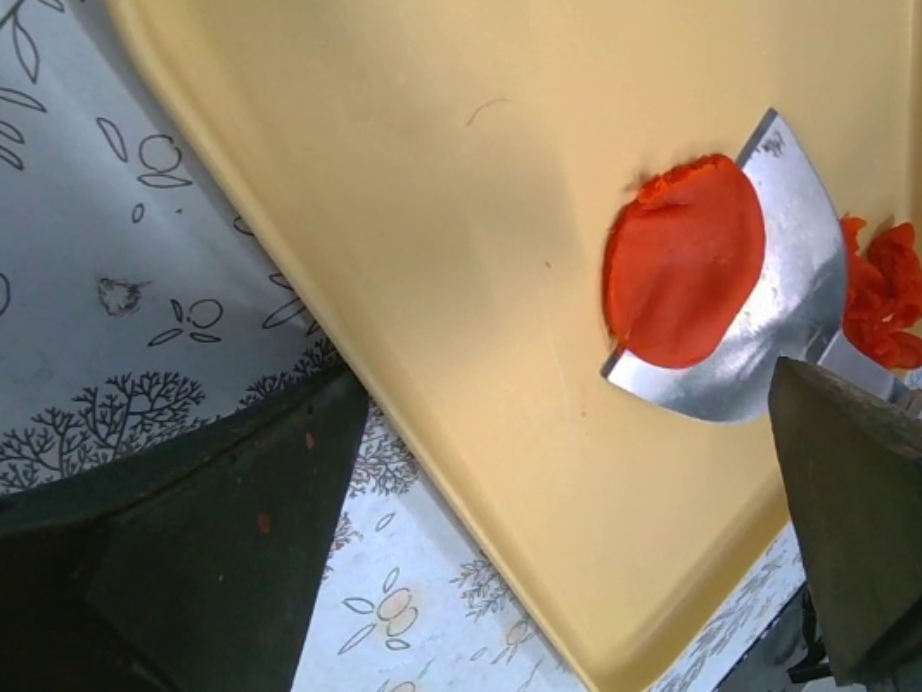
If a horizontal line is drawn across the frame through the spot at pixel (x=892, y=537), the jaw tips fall above it.
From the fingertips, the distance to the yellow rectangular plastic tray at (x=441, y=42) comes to 6.8 cm.
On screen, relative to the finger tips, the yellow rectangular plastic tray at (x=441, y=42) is higher.
